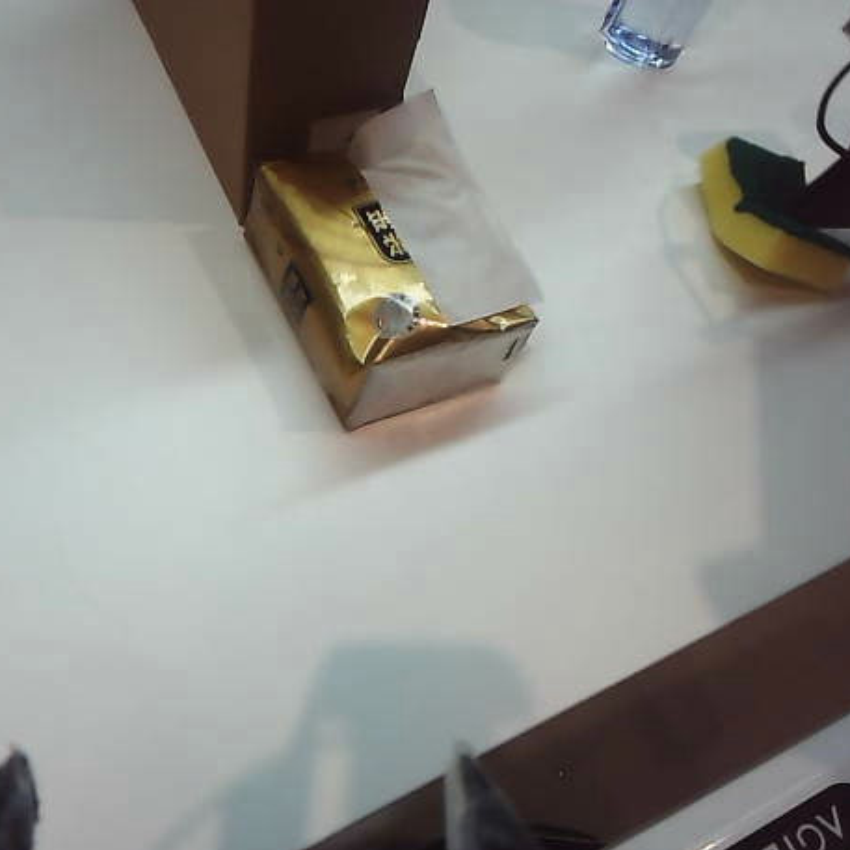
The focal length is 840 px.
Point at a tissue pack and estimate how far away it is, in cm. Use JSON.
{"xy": [384, 345], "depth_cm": 39.2}
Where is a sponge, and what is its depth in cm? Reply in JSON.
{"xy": [750, 185], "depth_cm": 51.8}
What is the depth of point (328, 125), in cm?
44.2
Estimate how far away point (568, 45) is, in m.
0.616
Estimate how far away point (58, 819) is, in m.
0.331
